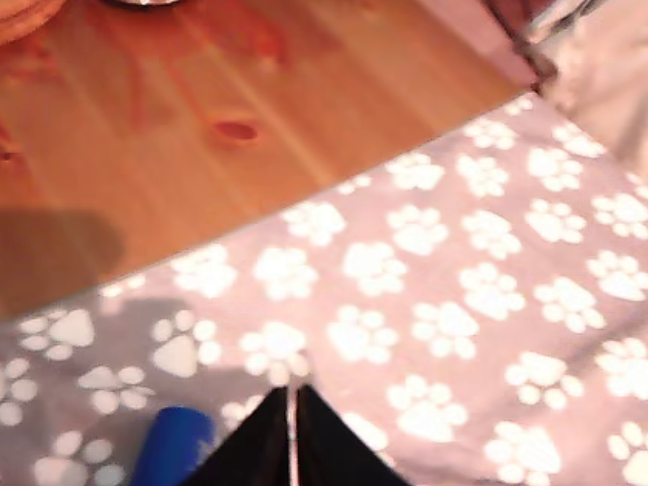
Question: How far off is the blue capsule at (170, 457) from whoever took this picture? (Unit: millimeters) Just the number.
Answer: 250

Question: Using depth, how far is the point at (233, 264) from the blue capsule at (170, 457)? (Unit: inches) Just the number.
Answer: 4.7

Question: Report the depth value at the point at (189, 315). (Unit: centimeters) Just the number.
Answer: 32.2

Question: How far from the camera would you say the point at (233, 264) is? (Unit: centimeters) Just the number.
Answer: 34.7

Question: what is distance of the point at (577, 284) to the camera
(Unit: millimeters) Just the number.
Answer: 383

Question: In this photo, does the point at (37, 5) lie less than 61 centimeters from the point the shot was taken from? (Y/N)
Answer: Y.

